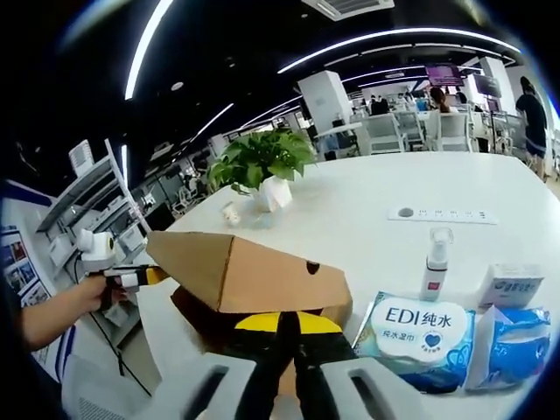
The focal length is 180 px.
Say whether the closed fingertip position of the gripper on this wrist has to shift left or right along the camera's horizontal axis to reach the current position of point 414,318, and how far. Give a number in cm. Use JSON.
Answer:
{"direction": "right", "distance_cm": 11.6}

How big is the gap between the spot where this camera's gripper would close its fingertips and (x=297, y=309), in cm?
1.4

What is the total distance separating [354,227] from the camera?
0.423 meters

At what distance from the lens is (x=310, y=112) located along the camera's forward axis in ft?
15.545

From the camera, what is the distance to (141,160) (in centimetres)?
426.2

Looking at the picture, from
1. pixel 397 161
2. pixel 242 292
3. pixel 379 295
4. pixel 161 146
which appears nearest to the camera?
pixel 242 292

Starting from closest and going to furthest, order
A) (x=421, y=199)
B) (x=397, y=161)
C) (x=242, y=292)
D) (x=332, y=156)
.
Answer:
(x=242, y=292), (x=421, y=199), (x=397, y=161), (x=332, y=156)

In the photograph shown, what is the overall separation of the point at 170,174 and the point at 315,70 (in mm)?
5620

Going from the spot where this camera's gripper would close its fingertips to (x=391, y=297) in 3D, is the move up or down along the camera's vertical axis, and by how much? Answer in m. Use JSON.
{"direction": "down", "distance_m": 0.029}

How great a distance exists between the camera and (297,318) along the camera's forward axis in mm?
102

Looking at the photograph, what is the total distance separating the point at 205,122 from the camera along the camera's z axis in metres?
4.617

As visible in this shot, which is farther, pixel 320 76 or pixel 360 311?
pixel 320 76

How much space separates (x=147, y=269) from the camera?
240mm

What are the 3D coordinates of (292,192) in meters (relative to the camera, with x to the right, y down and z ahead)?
(0.019, -0.146, 0.804)

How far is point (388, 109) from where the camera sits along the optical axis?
1.806 metres

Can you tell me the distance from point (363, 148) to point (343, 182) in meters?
2.425

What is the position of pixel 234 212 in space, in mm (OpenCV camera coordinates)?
(-219, -53, 723)

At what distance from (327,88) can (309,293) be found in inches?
222.20

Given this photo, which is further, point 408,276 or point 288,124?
point 288,124

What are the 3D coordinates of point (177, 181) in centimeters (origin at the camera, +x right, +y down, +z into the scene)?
(-373.8, -147.0, 528.8)

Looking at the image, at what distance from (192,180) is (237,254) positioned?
587.4cm

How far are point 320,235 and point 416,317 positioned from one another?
322mm

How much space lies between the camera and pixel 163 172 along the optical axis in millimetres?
5062

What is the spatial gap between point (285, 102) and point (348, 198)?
5.902m

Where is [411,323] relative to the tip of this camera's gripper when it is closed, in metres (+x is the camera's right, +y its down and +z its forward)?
(0.112, 0.043, 0.007)

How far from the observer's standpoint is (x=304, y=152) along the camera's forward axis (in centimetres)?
58.5

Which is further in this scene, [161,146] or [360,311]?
[161,146]
